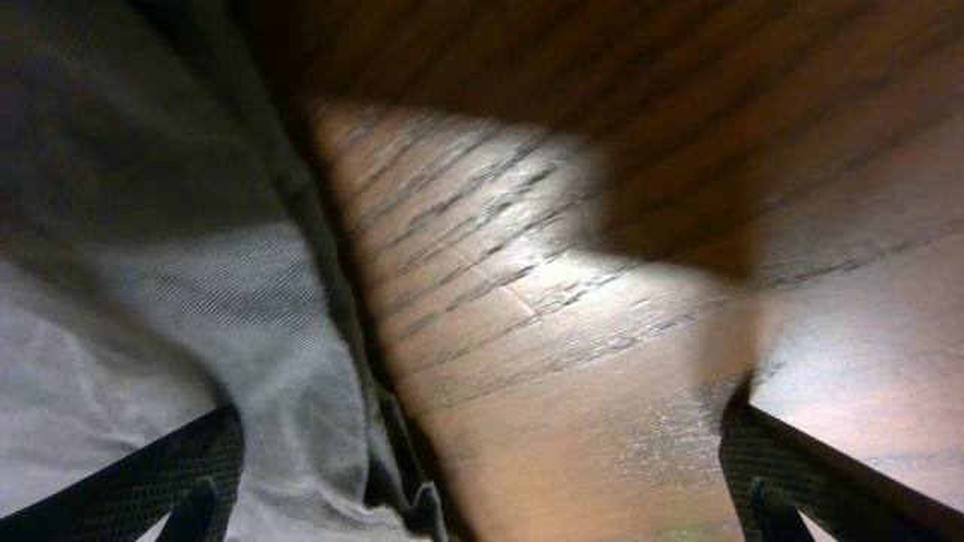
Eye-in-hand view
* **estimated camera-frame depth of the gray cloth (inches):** 3.1
